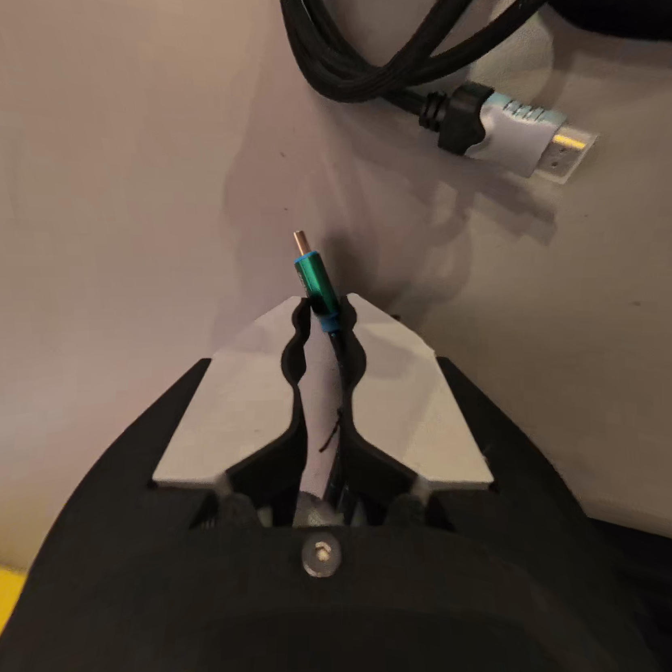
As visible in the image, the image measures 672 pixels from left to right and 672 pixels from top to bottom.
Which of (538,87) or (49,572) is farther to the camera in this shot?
(538,87)

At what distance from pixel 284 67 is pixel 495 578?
196 mm

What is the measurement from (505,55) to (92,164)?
0.216m

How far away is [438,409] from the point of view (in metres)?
0.079

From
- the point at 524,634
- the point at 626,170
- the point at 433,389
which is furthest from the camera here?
the point at 626,170

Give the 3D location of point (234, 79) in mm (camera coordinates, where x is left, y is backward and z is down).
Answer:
(50, -156, -127)

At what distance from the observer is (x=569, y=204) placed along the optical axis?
12.6 cm

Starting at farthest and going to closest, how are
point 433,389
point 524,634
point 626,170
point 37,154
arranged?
1. point 37,154
2. point 626,170
3. point 433,389
4. point 524,634

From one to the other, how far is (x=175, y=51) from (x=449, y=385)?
211mm

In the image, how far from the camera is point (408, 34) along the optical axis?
0.442 feet

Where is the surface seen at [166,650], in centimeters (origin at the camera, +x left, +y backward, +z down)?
(2.1, -4.1, 3.9)

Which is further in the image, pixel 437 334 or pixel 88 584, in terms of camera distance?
pixel 437 334

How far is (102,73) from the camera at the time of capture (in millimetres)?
175

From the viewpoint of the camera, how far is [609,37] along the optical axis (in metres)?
0.118

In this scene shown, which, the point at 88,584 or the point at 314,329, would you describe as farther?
the point at 314,329

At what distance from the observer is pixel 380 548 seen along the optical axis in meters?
0.051

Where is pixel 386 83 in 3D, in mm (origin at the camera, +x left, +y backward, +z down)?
(-16, -104, -82)

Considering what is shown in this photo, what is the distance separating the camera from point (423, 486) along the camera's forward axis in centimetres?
6.3

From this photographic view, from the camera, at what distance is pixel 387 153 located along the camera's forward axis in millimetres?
141

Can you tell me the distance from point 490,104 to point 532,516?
0.402 feet

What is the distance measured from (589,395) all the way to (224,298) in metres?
0.166

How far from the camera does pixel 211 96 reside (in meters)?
0.160

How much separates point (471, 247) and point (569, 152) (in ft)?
0.138
